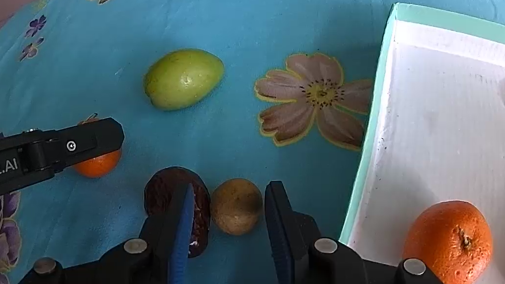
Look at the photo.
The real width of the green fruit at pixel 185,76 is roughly 1.9 inches.
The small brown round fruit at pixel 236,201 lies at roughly 5.0 inches from the camera.
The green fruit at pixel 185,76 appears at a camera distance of 7.0 inches.
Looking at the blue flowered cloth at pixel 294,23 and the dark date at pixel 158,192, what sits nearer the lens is the dark date.
